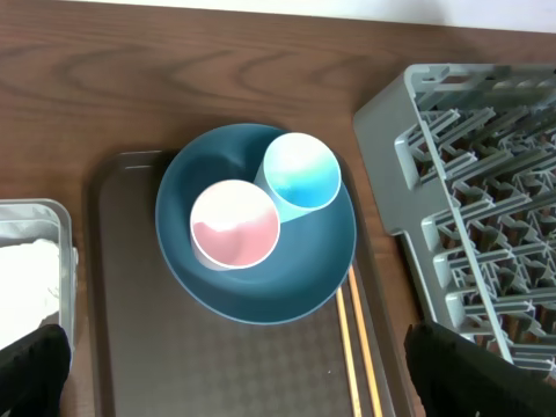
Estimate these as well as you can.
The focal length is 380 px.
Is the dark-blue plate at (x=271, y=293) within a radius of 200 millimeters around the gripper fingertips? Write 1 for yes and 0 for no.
0
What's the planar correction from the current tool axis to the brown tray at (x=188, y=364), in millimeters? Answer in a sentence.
In the tool frame, pointing the fingers straight at the brown tray at (x=188, y=364) calls for a shift of 47 millimeters left and 214 millimeters down.
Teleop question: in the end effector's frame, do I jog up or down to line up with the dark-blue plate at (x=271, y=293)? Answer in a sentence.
In the tool frame, the vertical direction toward the dark-blue plate at (x=271, y=293) is down.
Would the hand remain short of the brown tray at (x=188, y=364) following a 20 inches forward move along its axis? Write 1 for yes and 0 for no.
0
